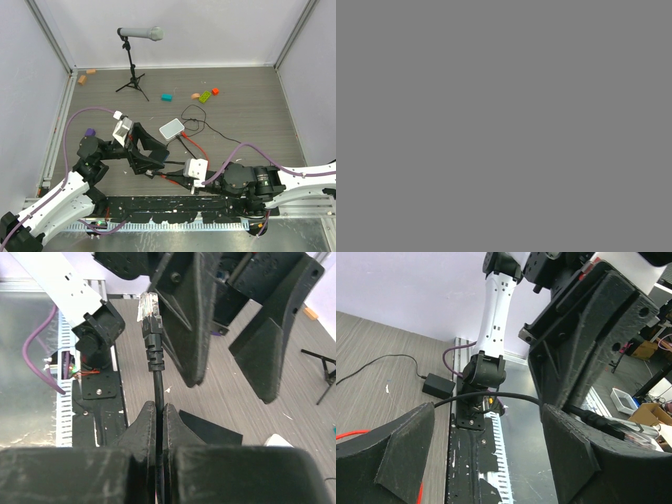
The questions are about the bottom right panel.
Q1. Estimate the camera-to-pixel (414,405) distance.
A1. 51.2 cm

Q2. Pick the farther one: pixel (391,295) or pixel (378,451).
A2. pixel (391,295)

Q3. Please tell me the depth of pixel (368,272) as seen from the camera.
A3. 63.4 cm

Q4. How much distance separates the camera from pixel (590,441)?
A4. 8.2 cm

